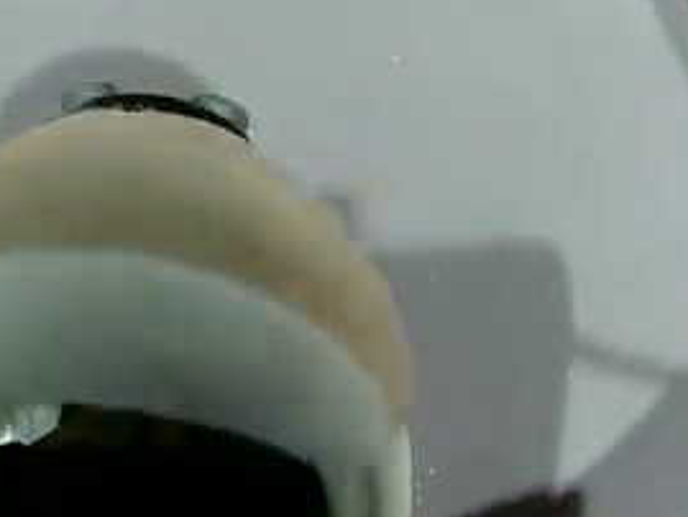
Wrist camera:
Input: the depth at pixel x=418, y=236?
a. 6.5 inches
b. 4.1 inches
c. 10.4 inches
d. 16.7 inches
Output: a. 6.5 inches
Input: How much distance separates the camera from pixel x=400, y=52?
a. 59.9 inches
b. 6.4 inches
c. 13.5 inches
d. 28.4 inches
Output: b. 6.4 inches
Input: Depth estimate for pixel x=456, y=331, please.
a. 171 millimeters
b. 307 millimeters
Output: a. 171 millimeters
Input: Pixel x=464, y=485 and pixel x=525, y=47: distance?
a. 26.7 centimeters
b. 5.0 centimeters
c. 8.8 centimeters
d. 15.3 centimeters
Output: d. 15.3 centimeters
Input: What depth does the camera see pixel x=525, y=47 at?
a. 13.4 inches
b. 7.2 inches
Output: b. 7.2 inches
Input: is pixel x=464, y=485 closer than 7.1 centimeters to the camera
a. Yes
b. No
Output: b. No
